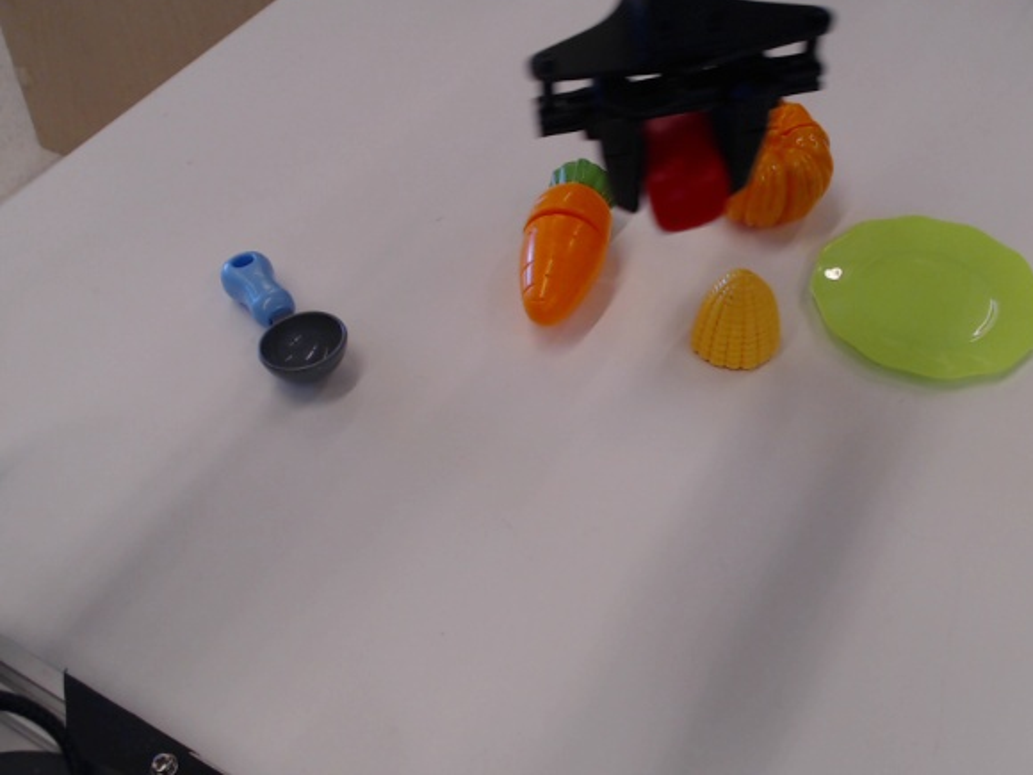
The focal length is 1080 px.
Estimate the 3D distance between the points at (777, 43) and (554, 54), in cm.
7.5
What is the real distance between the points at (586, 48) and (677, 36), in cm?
3.4
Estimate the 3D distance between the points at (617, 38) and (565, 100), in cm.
2.8
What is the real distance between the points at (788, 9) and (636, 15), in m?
0.054
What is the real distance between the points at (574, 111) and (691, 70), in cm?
4.4
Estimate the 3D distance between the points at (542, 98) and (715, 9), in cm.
7.0
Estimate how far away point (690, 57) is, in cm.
36.1
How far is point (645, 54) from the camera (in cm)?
36.1
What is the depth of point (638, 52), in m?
0.367
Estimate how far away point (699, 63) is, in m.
0.362
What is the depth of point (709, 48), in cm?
35.9
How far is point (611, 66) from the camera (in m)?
0.364
